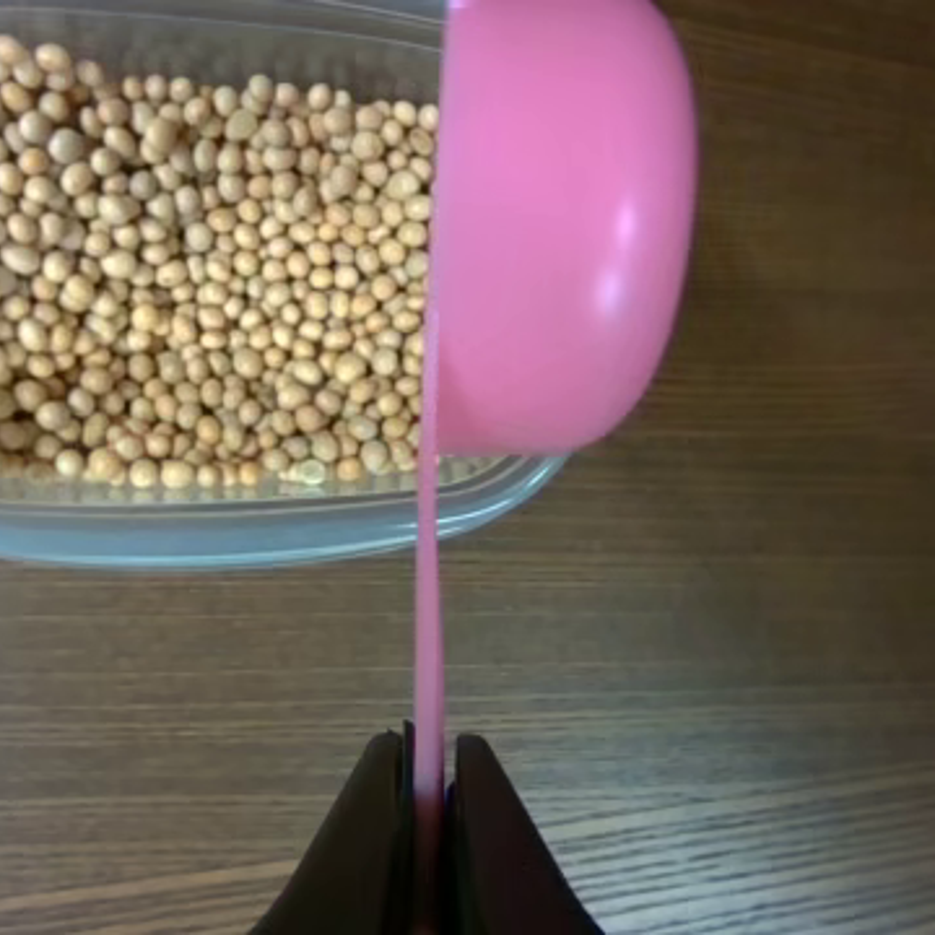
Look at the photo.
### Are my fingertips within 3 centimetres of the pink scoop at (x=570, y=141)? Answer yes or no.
no

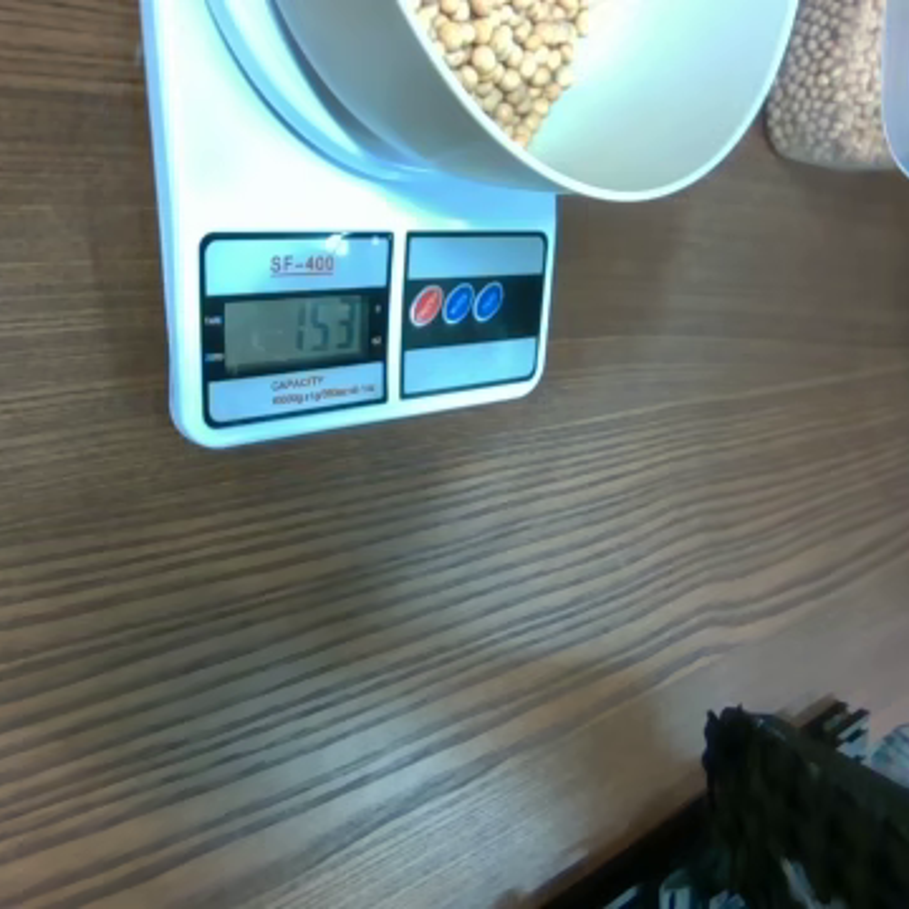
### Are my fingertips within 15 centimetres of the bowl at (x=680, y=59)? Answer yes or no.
no

